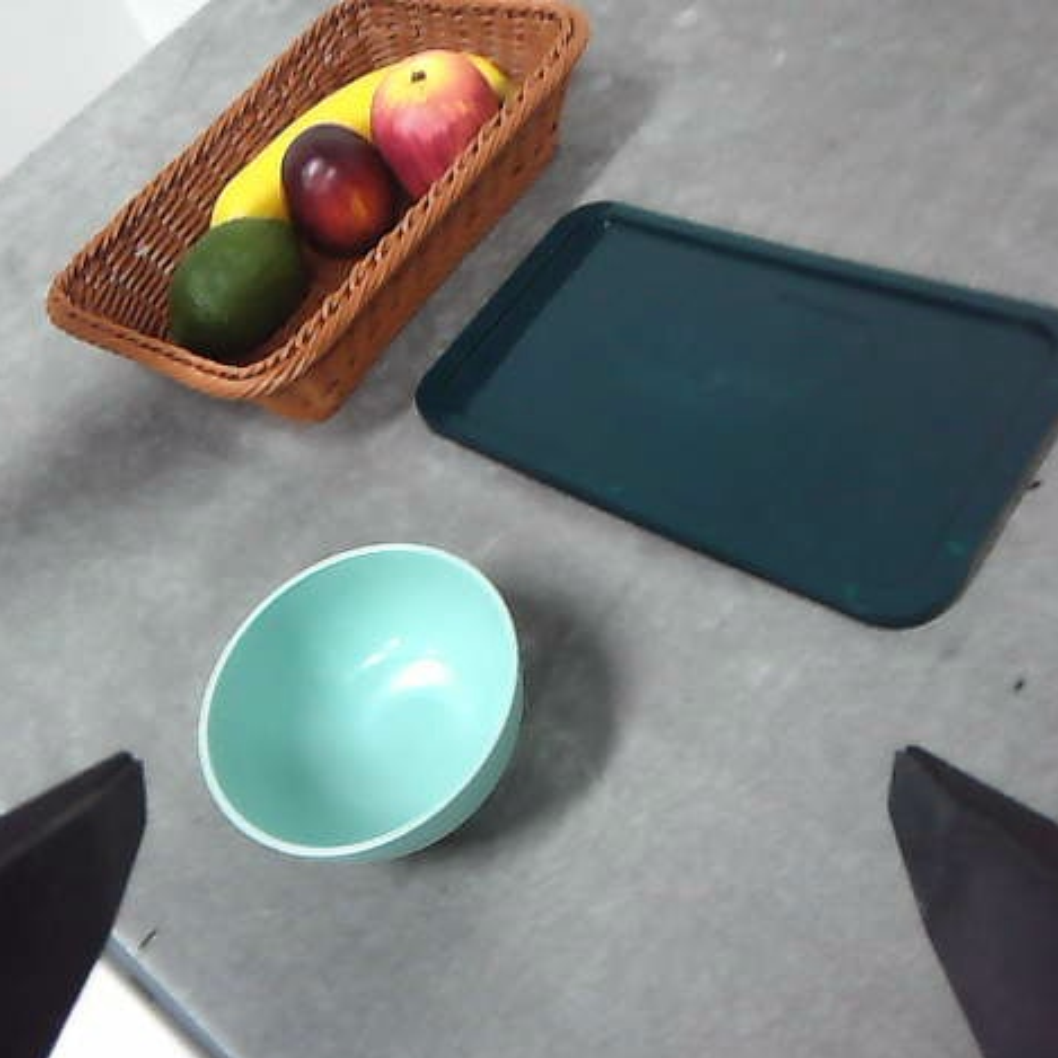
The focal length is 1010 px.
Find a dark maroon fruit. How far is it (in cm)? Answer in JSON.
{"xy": [337, 186], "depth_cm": 53.6}
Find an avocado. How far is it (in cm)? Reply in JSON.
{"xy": [240, 283], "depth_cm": 51.8}
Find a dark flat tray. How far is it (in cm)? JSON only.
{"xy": [770, 395], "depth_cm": 44.9}
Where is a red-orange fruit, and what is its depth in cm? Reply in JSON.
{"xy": [427, 113], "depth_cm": 52.6}
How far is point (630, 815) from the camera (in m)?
0.36
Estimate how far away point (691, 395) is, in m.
0.46
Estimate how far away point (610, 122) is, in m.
0.60
